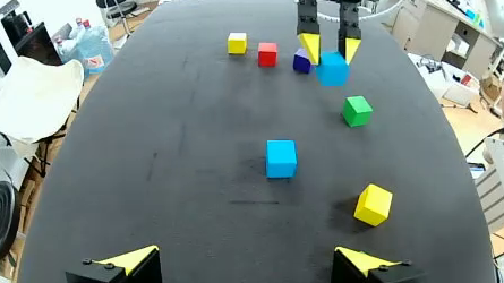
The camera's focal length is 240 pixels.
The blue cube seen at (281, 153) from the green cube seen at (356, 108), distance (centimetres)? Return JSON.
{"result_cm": 13.3}
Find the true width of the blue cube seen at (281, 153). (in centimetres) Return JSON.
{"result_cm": 3.1}
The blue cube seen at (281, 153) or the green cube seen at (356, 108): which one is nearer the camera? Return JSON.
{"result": "blue cube"}
